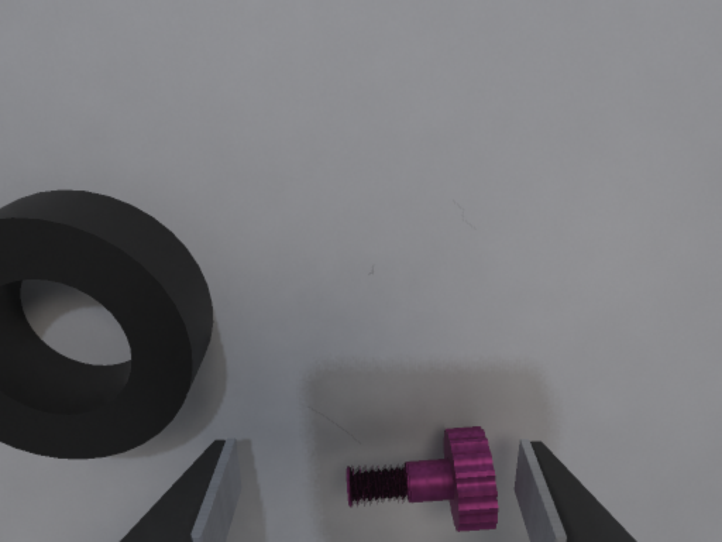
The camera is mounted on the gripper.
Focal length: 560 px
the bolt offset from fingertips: 0.6 inches to the right, 0.1 inches down and 0.1 inches back
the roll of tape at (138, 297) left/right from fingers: 1.9 inches to the left
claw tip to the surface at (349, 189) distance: 2.6 inches
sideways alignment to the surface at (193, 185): 1.6 inches to the left
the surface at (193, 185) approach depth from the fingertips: 0.3 inches
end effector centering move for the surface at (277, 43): 0.8 inches to the left and 3.7 inches up
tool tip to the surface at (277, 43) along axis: 0.3 inches
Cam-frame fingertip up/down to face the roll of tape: up
